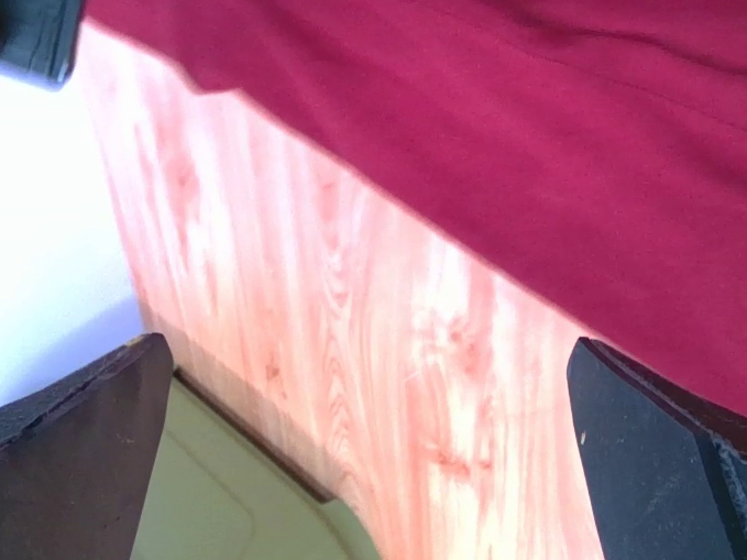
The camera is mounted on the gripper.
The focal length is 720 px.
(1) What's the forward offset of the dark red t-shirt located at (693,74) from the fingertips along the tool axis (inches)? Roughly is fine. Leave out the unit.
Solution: 4
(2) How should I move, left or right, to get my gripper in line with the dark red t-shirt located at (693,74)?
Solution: right
